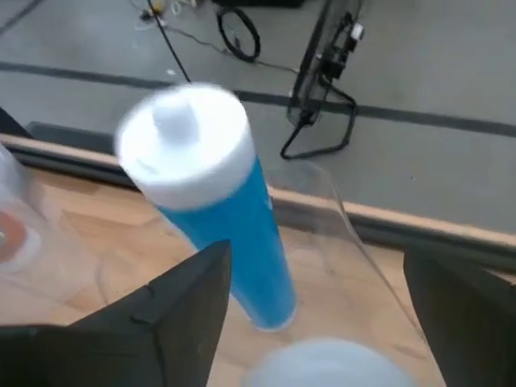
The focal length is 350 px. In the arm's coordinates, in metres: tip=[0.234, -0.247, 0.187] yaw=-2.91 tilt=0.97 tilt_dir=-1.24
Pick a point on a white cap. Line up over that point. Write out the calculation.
White cap: pixel (329, 364)
Going straight down, the gripper lands at: (335, 364)
Offset right in the image ≈ -0.004 m
Offset up in the image ≈ 0.000 m
Image right, in the arm's axes = (cos(yaw), sin(yaw)) = (cos(-2.91), sin(-2.91)) = (-0.973, -0.230)
Image up, in the arm's axes = (-sin(yaw), cos(yaw)) = (0.230, -0.973)
Move = offset right × image right + offset up × image up = -0.004 × (-0.973, -0.230) + 0.000 × (0.230, -0.973) = (0.004, 0.001) m
Goal = tip + move = (0.234, -0.247) + (0.004, 0.001) = (0.238, -0.246) m
Length of the move = √(0.004² + 0.001²) = 0.004 m
Lined up before the move (within 0.02 m)? 0.004 < 0.02, so yes
